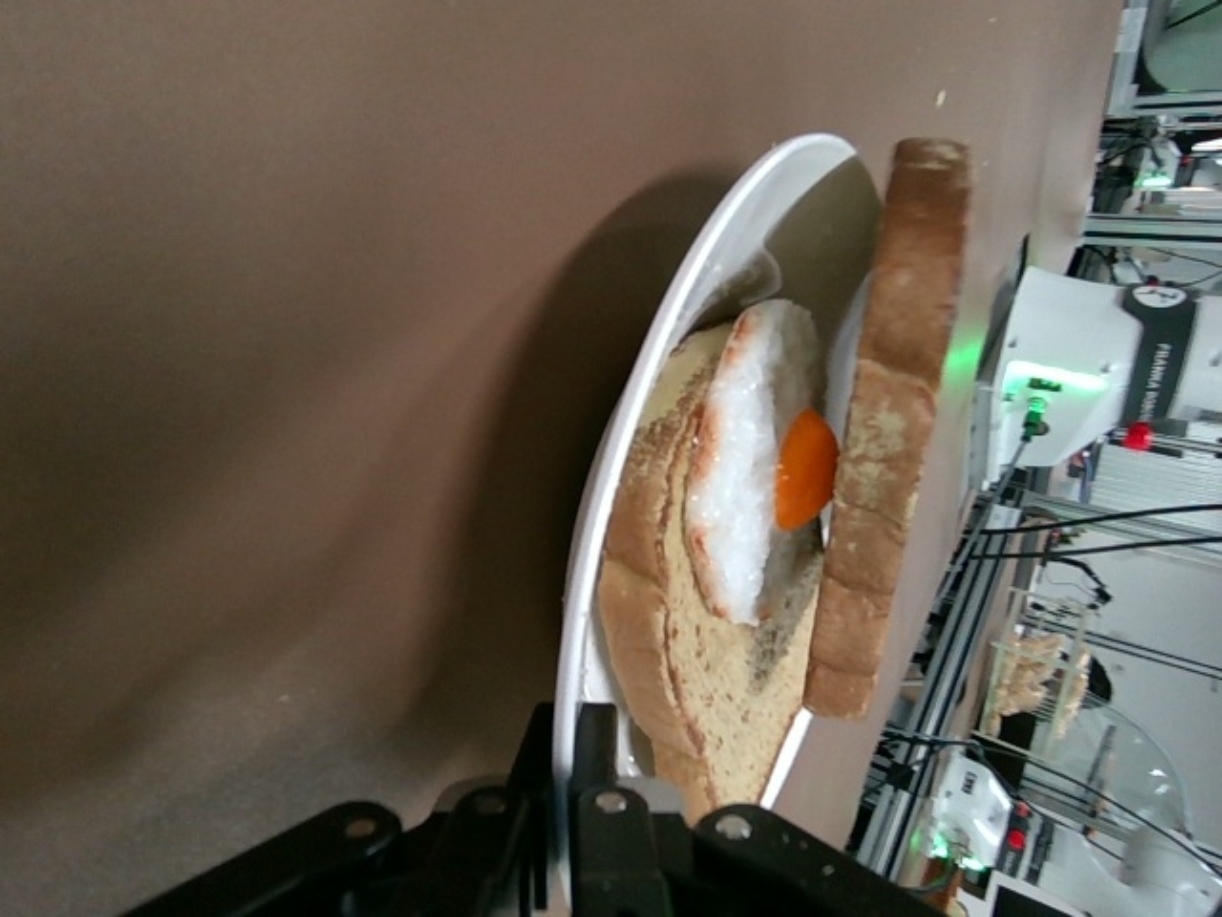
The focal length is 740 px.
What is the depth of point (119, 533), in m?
0.098
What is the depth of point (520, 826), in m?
0.113
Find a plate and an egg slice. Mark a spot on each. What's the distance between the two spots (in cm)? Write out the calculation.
Plate: pixel (791, 230), depth ~ 19.0 cm
Egg slice: pixel (760, 472), depth ~ 18.2 cm
Offset across the image ~ 6.3 cm
Depth offset = 19.0 - 18.2 = 0.8 cm
Total distance = sqrt(offset across the image**2 + depth offset**2) = sqrt(6.3**2 + 0.8**2) = 6.4 cm
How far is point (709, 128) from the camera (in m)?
0.201
